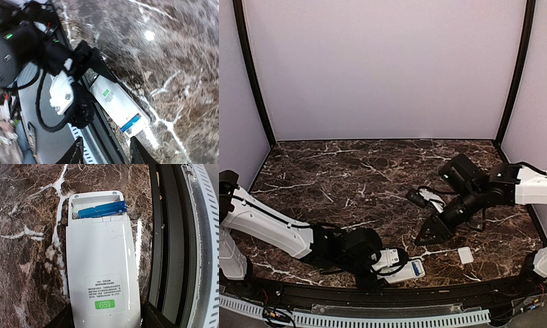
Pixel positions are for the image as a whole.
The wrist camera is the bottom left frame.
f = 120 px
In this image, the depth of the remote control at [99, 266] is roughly 9 centimeters.
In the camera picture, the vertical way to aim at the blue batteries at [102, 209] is up.
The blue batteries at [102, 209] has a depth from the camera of 10 centimeters.
